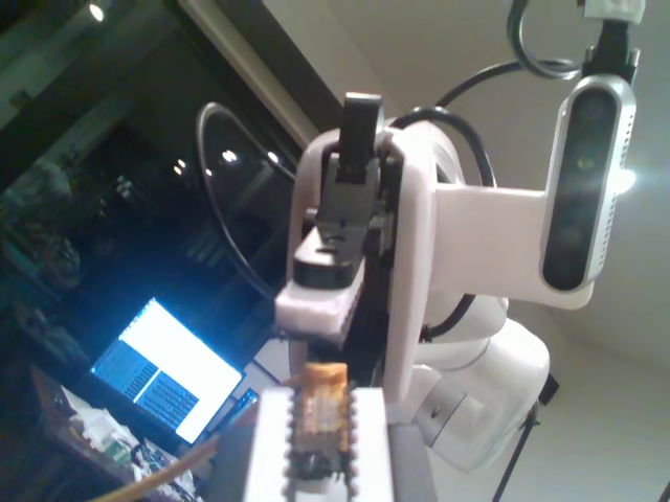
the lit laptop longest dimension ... 0.4m
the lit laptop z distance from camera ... 2.0m
